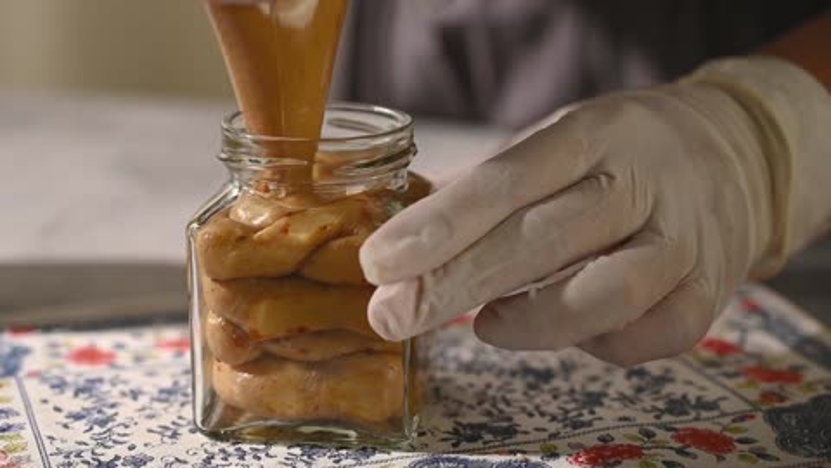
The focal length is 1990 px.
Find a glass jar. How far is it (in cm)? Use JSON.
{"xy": [302, 285], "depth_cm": 60.1}
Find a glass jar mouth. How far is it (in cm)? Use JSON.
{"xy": [331, 153], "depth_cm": 60.9}
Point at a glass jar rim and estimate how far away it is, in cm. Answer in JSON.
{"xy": [388, 113], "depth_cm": 64.6}
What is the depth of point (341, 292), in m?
0.602
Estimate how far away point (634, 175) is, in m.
0.635
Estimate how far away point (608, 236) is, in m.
0.630
